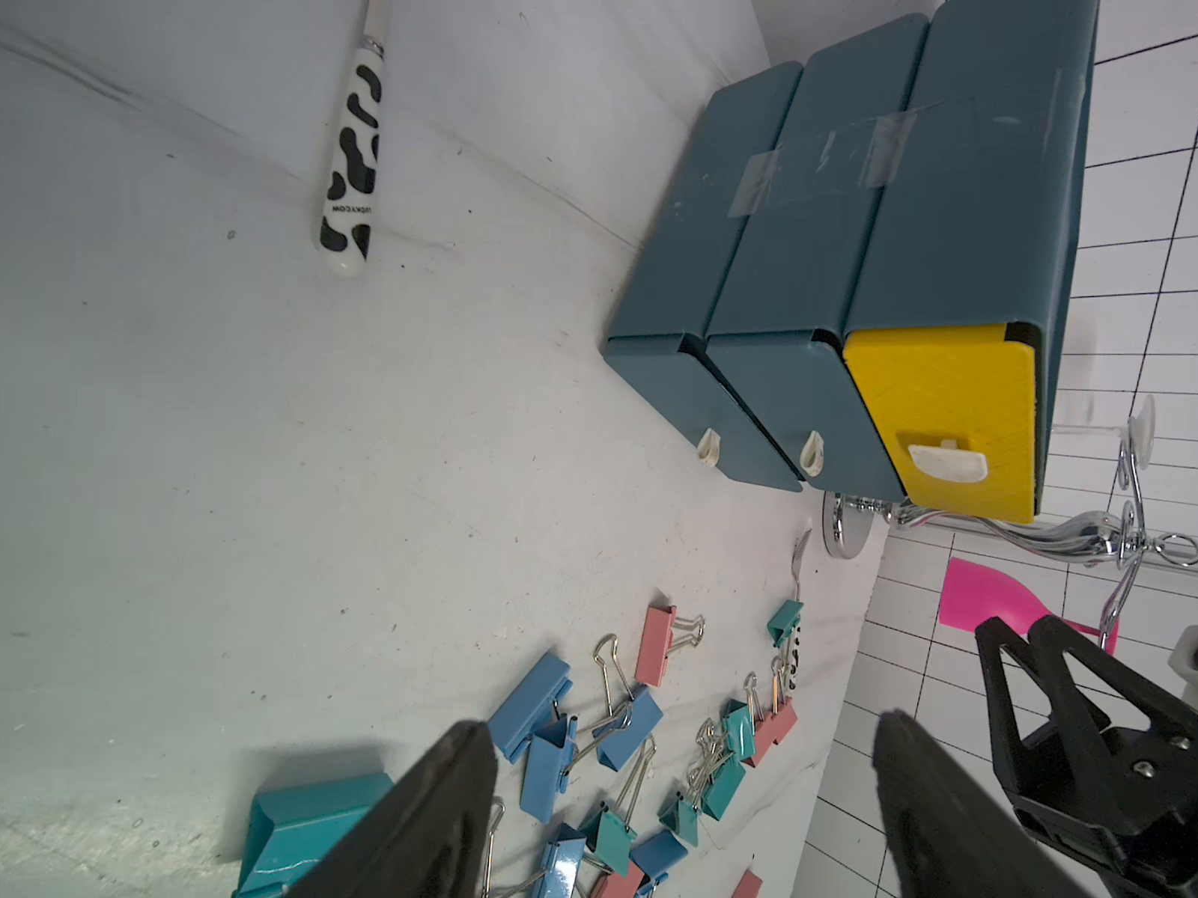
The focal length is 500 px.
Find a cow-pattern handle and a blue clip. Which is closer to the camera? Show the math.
Cow-pattern handle: pixel (347, 213), depth: about 19.0 cm
Blue clip: pixel (552, 743), depth: about 30.4 cm
Depths: 19.0 < 30.4
Closer: cow-pattern handle
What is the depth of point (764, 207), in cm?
27.9
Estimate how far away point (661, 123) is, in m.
0.339
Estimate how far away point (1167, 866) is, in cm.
18.0
